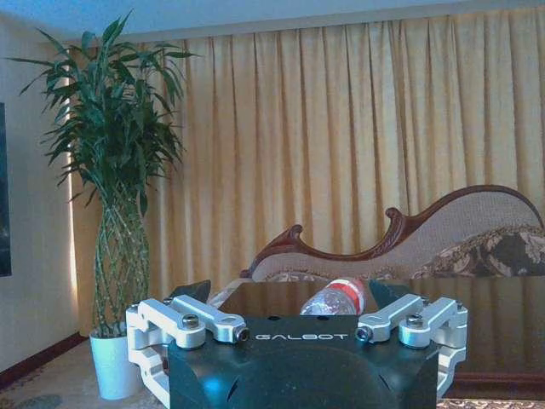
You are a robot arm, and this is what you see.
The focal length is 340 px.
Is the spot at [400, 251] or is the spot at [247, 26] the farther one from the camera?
the spot at [247, 26]
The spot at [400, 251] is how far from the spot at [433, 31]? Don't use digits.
one hundred seventy-one centimetres
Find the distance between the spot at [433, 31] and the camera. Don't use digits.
two hundred forty-five centimetres
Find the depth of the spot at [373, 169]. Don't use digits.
two hundred forty-two centimetres
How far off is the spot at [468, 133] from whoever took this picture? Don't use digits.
two hundred forty-one centimetres
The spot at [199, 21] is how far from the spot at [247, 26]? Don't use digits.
thirty-five centimetres
